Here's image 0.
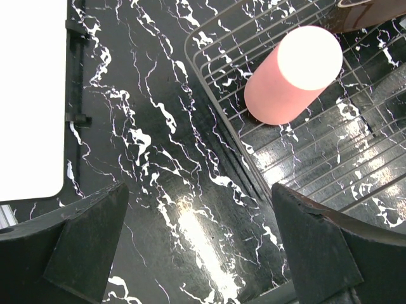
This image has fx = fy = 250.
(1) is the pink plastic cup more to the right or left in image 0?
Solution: Right
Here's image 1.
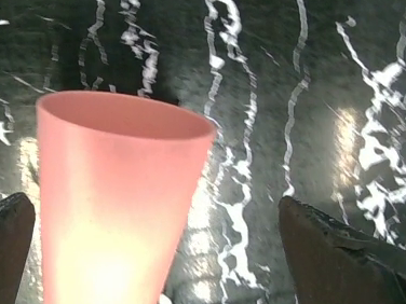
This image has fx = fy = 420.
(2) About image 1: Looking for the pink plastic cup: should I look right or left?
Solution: Left
